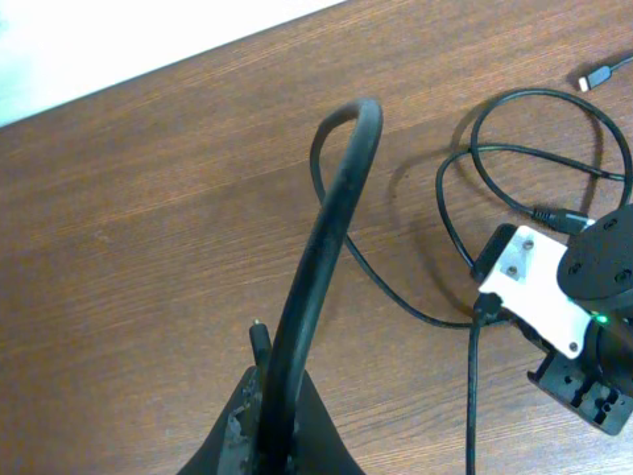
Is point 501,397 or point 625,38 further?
point 625,38

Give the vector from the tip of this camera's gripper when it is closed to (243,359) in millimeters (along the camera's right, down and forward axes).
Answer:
(-63, 84, 314)

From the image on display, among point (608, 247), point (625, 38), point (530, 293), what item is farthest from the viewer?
point (625, 38)

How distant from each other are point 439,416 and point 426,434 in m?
0.020

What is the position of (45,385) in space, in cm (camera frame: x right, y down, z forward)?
(-28.3, 15.5, 42.3)

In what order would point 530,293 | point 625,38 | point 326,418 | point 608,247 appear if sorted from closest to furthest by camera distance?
point 326,418 → point 608,247 → point 530,293 → point 625,38

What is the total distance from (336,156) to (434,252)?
13.1cm

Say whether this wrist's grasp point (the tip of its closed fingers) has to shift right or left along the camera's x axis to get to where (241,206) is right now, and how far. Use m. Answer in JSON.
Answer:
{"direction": "left", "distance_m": 0.067}

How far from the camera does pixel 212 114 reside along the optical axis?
0.441 metres

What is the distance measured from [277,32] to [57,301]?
367 millimetres

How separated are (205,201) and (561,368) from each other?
33.0cm

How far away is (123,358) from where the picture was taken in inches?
16.52

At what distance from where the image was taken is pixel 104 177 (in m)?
0.444

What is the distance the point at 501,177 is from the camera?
0.408m

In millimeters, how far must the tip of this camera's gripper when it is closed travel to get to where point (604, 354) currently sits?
237

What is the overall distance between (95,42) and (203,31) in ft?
0.341

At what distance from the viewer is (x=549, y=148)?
0.408 m

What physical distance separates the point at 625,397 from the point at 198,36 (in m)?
0.462

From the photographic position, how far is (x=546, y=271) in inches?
10.85

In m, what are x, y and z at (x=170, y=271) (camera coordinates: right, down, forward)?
(-0.149, 0.034, 0.426)

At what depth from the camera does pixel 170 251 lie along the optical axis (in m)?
0.428

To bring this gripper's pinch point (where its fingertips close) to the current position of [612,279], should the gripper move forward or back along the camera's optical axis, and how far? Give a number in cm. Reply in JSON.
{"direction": "forward", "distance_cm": 8.9}

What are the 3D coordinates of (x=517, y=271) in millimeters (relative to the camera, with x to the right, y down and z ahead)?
(126, 21, 279)

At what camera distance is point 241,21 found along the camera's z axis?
1.404 ft

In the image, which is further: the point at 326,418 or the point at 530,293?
the point at 530,293

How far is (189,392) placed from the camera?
0.410 m

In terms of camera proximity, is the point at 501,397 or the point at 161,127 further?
the point at 161,127
